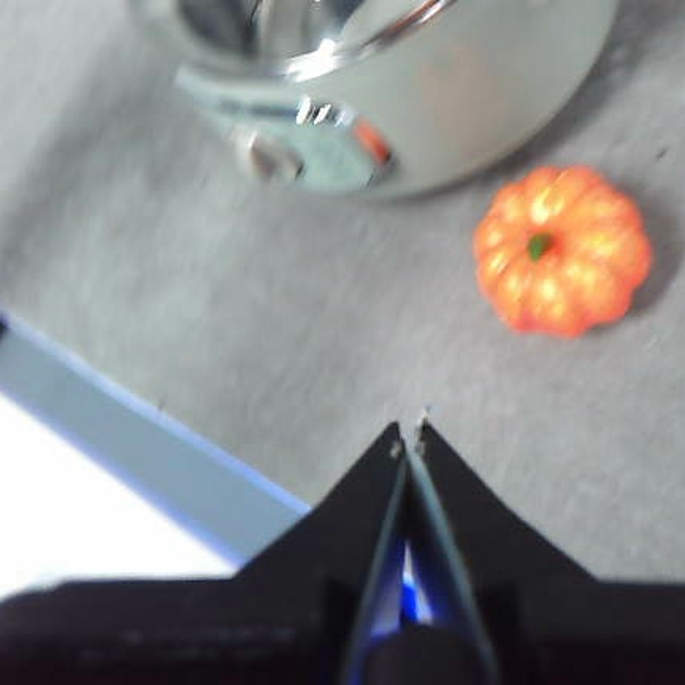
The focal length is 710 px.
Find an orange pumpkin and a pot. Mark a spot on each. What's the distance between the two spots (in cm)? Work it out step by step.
Orange pumpkin: at (563, 256), depth: about 32.5 cm
Pot: at (376, 59), depth: about 30.0 cm
Difference across the image: about 11.7 cm
Depth difference = 32.5 - 30.0 = 2.5 cm
Distance = sqrt(difference across the image^2 + depth difference^2) = sqrt(11.7^2 + 2.5^2) = 12.0 cm
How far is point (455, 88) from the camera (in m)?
0.328
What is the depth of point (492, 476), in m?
0.359
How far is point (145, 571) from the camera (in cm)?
41.7
